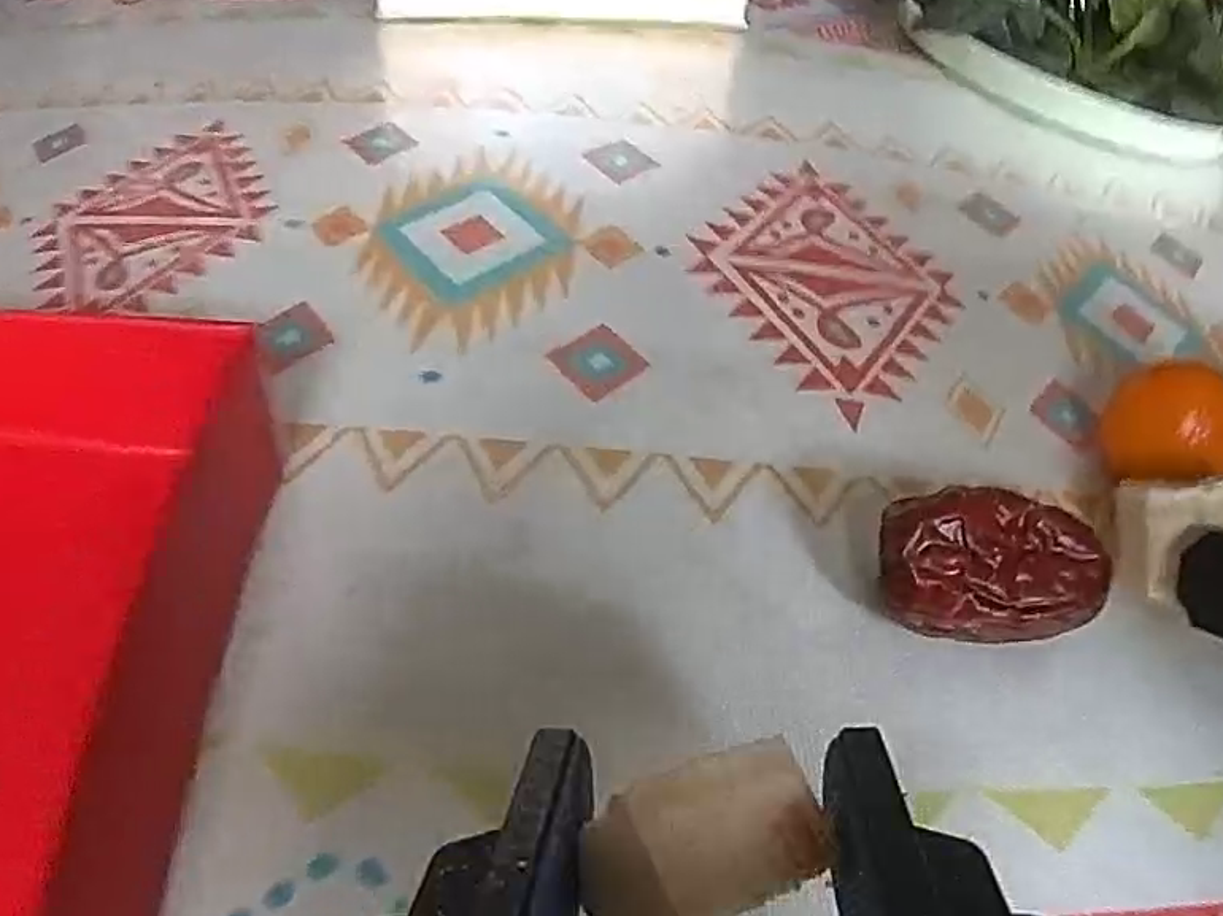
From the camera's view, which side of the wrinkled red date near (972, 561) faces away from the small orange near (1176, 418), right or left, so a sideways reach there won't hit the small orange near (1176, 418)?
Left

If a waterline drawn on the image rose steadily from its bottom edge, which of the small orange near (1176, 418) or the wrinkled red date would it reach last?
The small orange

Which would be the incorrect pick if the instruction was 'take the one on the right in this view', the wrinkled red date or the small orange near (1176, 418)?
The wrinkled red date

